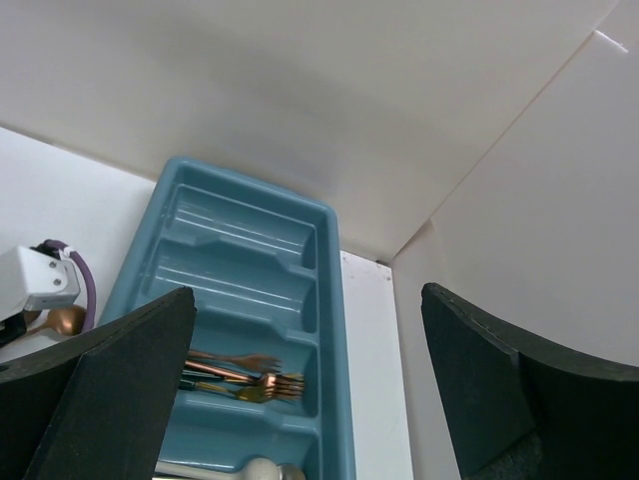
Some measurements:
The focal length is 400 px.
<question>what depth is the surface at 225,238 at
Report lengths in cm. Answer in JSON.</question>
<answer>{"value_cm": 57.8}</answer>
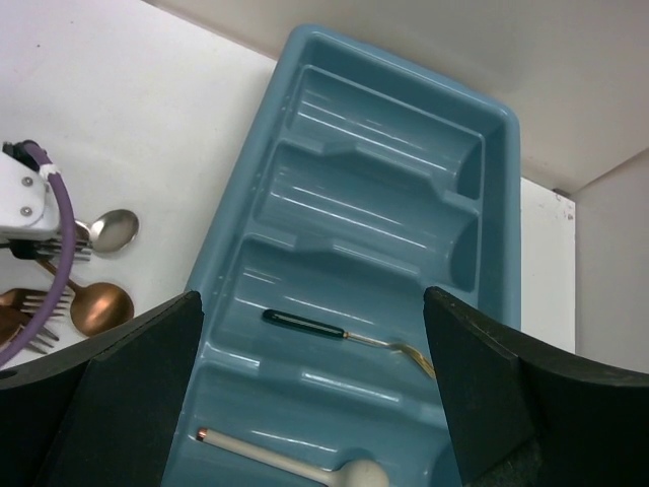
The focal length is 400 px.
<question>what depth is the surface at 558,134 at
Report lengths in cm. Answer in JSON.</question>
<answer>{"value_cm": 53.5}</answer>
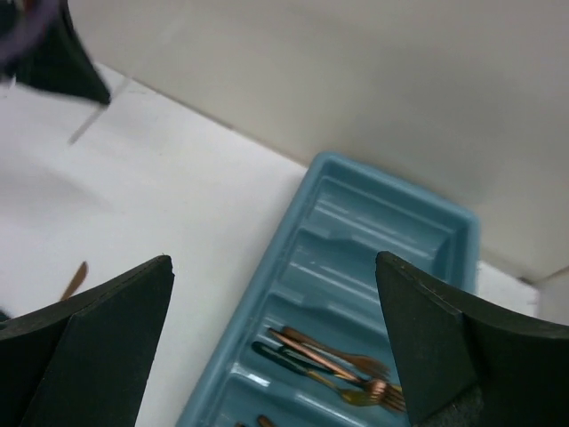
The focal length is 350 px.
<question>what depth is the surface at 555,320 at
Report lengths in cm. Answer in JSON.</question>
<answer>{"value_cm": 56.4}</answer>
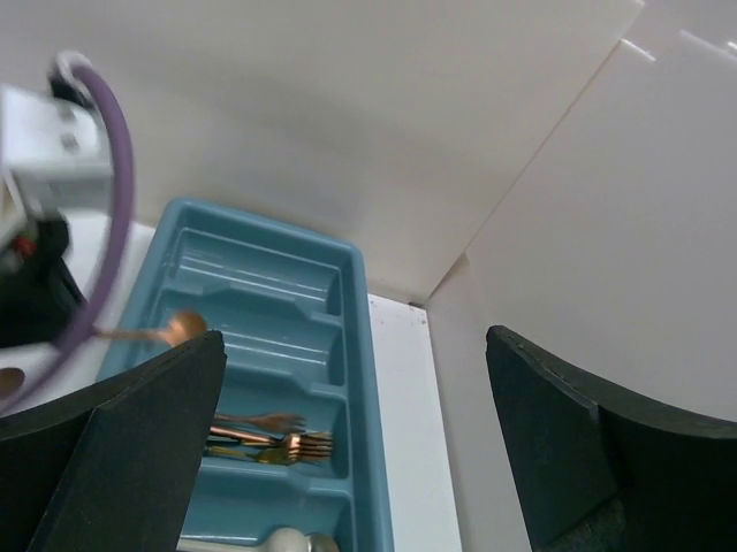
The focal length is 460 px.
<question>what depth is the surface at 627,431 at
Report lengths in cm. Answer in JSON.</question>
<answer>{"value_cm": 6.7}</answer>
